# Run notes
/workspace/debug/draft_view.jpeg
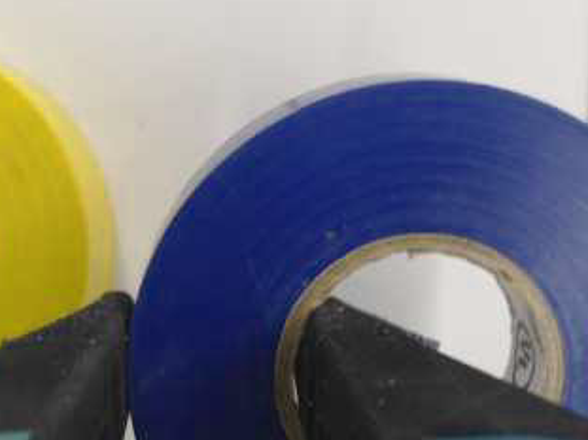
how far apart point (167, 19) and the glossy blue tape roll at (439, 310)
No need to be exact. approx 7 cm
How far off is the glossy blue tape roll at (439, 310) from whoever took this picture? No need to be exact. About 21 cm from the camera.
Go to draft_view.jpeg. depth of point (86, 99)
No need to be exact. Roughly 22 cm from the viewpoint.
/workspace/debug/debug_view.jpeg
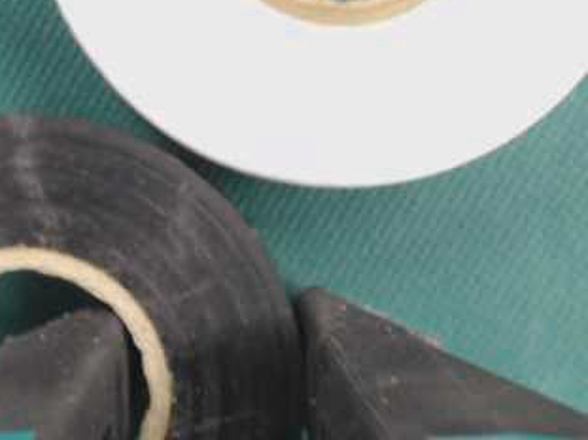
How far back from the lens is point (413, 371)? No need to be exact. About 13 cm from the camera.
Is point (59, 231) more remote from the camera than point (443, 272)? No.
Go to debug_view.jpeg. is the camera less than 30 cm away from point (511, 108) Yes.
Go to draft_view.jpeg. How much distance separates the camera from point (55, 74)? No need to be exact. It's 22 cm away.
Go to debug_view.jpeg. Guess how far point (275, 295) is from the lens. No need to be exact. Depth: 14 cm.
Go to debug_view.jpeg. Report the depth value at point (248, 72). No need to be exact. Roughly 14 cm.
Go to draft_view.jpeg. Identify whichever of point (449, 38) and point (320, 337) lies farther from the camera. That would be point (449, 38).
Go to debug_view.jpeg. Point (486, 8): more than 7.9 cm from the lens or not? Yes.
